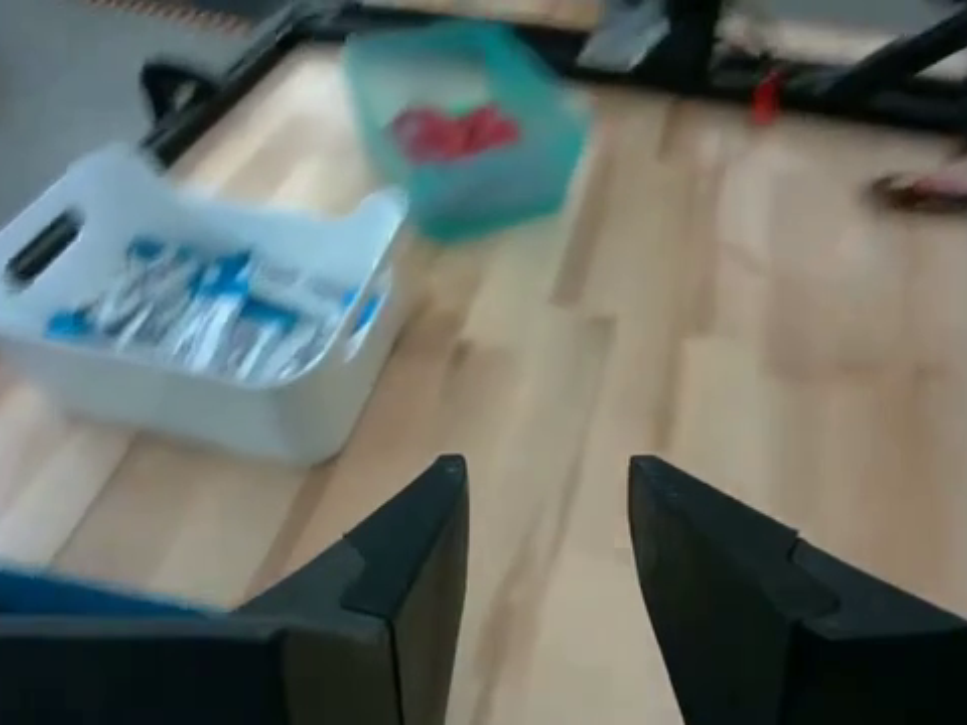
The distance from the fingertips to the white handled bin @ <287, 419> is 0.21 metres.
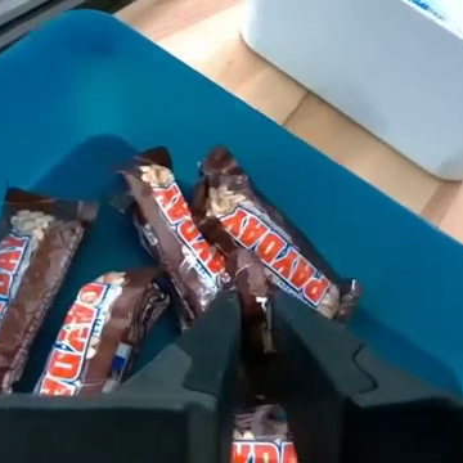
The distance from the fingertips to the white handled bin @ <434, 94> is 0.17 metres.
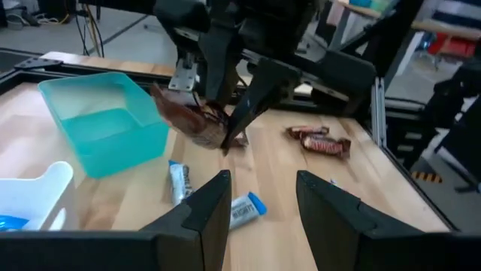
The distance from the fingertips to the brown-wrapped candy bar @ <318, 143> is 0.35 metres.
